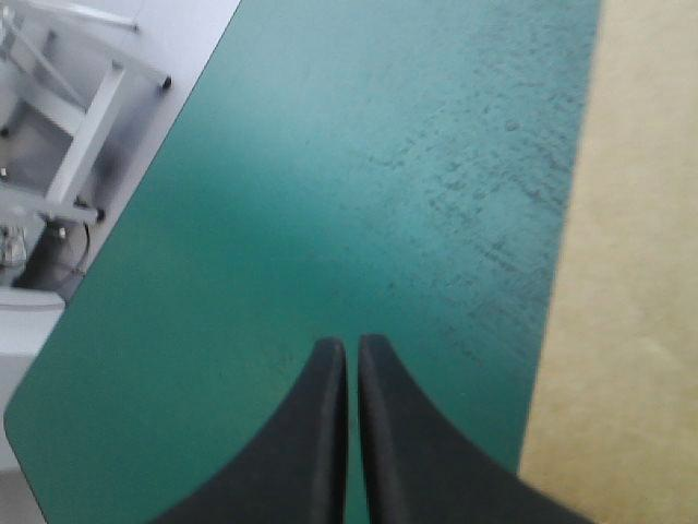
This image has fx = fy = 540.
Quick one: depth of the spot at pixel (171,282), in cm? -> 54.0 centimeters
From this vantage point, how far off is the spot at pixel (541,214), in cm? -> 36.4 centimeters
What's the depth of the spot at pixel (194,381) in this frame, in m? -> 0.496 meters
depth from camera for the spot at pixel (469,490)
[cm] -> 6.3 centimeters
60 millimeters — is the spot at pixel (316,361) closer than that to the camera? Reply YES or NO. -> NO
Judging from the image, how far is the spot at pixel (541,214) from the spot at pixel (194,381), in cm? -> 33.4 centimeters
